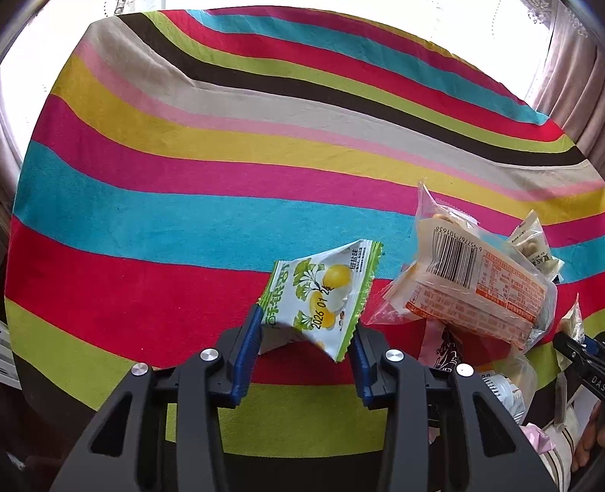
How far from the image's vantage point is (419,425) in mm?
44

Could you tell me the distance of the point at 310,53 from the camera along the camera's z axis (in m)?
0.295

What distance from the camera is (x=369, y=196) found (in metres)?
0.201

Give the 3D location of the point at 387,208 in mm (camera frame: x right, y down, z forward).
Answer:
(73, -32, 195)

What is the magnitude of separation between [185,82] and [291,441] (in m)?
0.356

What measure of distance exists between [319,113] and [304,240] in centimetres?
18.5

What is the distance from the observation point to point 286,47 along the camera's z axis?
28.6 cm

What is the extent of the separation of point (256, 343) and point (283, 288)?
0.098 ft

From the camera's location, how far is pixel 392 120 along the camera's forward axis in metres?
0.287

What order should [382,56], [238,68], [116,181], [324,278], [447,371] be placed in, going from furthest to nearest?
[382,56], [238,68], [116,181], [324,278], [447,371]

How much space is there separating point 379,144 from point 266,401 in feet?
0.897

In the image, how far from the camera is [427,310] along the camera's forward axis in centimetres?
10.3

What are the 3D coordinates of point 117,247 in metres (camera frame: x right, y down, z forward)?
(-0.141, 0.000, 0.142)

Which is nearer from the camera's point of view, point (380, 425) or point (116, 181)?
point (380, 425)

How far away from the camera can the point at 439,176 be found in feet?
0.799

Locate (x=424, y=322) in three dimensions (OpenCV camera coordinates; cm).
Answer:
(8.1, 5.0, 13.7)

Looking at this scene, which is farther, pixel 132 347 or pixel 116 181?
pixel 116 181

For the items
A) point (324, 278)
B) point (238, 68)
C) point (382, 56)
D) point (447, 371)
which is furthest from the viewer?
point (382, 56)

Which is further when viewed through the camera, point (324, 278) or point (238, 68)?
point (238, 68)

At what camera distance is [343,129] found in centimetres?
25.4

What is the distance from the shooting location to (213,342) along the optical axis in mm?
119

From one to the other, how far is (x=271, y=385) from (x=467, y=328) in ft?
0.355

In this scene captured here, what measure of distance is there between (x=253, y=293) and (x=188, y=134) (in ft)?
0.598
